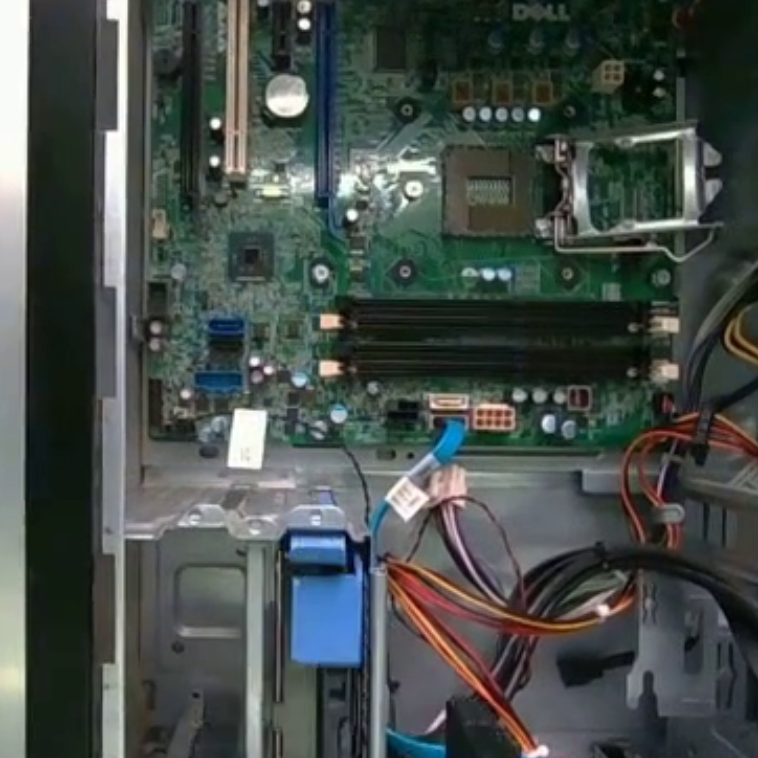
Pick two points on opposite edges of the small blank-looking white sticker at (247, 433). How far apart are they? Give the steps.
Real size ≈ 2.3 cm
Endpoints: (244, 467), (250, 411)
Size in pixels = √((250 − 244)² + (467 − 411)²) = 56 px
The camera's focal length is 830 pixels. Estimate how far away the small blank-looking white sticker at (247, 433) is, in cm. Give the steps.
Distance from the camera = focal length × real size / size in pixels = 830 × 2.3 / 56 = 34.1 cm
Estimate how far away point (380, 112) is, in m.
0.384
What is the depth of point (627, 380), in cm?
38.5
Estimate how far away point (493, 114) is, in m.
0.382
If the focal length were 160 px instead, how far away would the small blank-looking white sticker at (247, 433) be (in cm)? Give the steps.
Distance from the camera = focal length × real size / size in pixels = 160 × 2.3 / 56 = 6.6 cm
